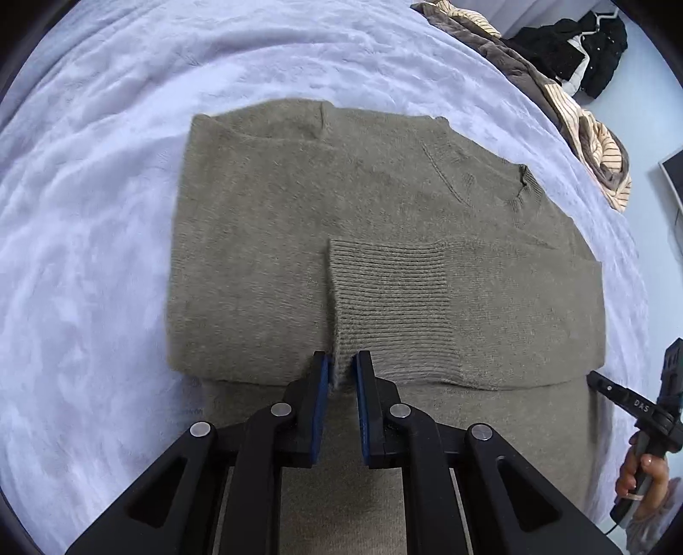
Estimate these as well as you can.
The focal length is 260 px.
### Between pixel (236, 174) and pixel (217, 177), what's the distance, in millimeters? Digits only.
12

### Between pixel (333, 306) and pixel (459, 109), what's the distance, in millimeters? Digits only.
278

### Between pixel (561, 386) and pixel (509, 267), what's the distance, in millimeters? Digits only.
127

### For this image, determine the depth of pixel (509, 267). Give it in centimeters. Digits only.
17.7

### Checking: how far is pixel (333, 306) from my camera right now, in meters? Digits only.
0.131

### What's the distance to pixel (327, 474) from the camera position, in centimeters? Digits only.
11.0

